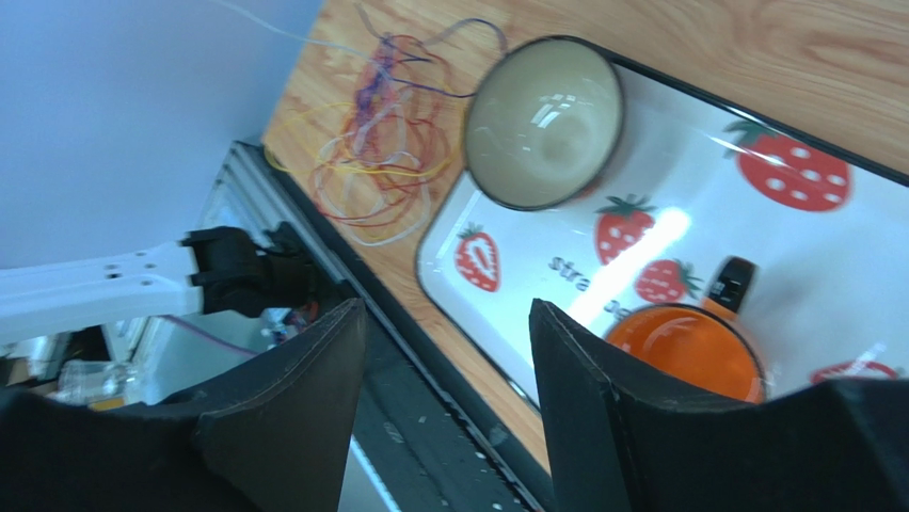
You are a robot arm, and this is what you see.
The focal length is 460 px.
Would the orange mug remain out of reach after the fingertips travel 20 in straight toward it? (Y/N)
N
Is the beige bowl at (544,114) located at a straight-line distance of at most 30 in from the gripper's fingertips? (Y/N)
Y
Which is it in the photo: is the strawberry-print tray at (718,191) to the left or to the right of the beige bowl at (544,114)?
Right
Moving forward 10 in, would the gripper's fingertips go farther than the strawberry-print tray at (718,191)? (Y/N)
Y
